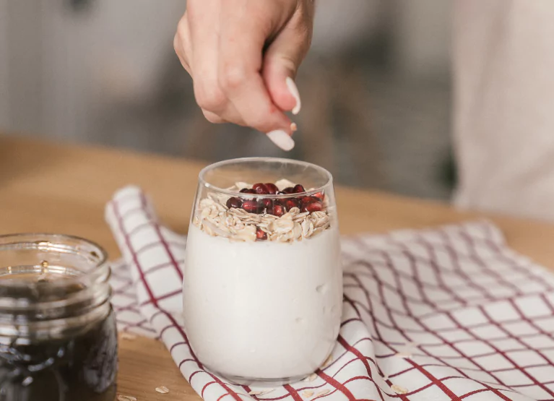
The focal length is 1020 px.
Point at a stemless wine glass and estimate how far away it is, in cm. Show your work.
Pixel: (263, 270)
Opposite edges: (261, 378), (266, 157)
Span in pixels = √((266 − 261)² + (378 − 157)²) = 221 px
Real span ≈ 11.3 cm
Depth = focal length × real span ÷ span in pixels = 1020 × 11.3 ÷ 221 = 52.2 cm
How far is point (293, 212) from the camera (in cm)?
51.9
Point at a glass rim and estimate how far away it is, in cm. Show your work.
Pixel: (263, 160)
Opposite edges: (198, 177), (332, 178)
Span in pixels = √((332 − 198)² + (178 − 177)²) = 134 px
Real span ≈ 7.1 cm
Depth = focal length × real span ÷ span in pixels = 1020 × 7.1 ÷ 134 = 54.0 cm
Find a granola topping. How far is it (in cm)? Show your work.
Pixel: (263, 213)
Opposite edges: (194, 216), (327, 213)
Span in pixels = √((327 − 194)² + (216 − 213)²) = 133 px
Real span ≈ 6.7 cm
Depth = focal length × real span ÷ span in pixels = 1020 × 6.7 ÷ 133 = 51.4 cm
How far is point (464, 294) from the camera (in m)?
0.689
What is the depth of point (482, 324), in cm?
63.8
